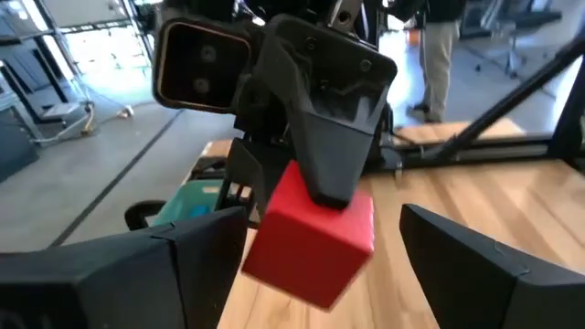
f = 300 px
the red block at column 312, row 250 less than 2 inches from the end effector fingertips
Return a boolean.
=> true
